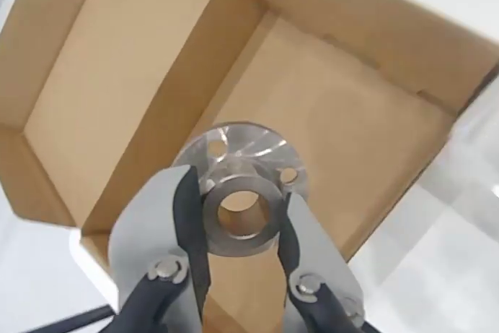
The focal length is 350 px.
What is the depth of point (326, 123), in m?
0.303
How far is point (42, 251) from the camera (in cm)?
115.4
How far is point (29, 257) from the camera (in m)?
1.185
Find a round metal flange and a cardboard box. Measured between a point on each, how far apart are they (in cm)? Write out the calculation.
Round metal flange: pixel (246, 166), depth ≈ 13.4 cm
Cardboard box: pixel (150, 28), depth ≈ 32.4 cm
Gap in the image plane ≈ 16.7 cm
Depth gap = 32.4 − 13.4 = 19.0 cm
Straight-line distance = √(gap in the image plane² + depth gap²) = √(16.7² + 19.0²) = 25.3 cm
